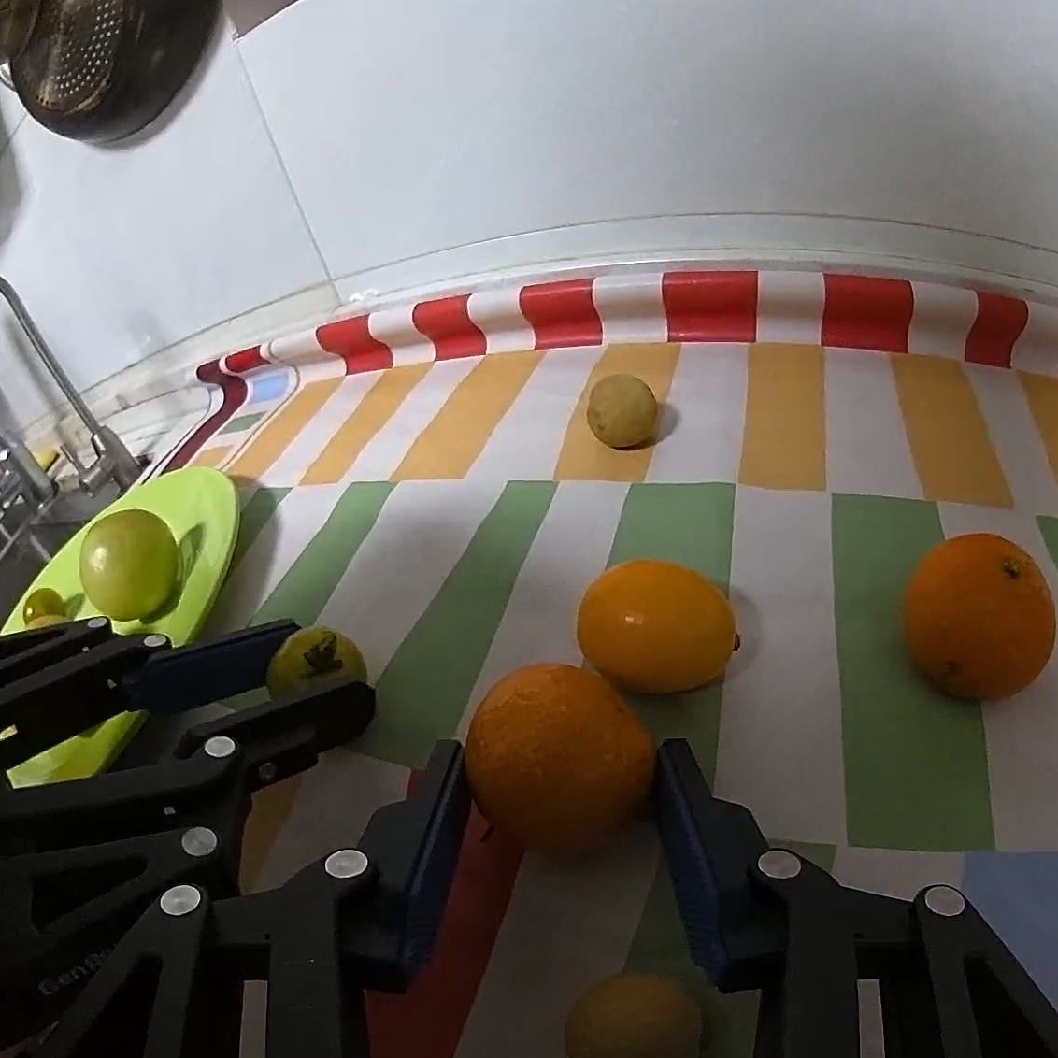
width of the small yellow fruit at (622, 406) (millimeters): 26
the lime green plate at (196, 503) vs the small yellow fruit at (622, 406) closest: small yellow fruit
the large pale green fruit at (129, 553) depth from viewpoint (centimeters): 18.9
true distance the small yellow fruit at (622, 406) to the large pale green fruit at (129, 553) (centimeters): 20.7
